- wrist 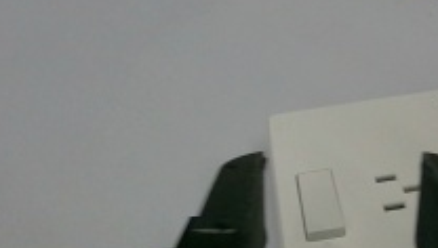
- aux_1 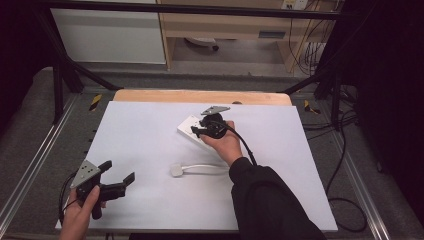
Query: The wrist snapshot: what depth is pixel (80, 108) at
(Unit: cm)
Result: The camera is 26.6 cm from pixel (80, 108).
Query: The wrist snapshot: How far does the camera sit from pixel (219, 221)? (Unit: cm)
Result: About 7.9 cm from the camera.
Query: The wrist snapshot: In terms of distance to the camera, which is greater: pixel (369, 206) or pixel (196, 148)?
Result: Looks like pixel (196, 148).
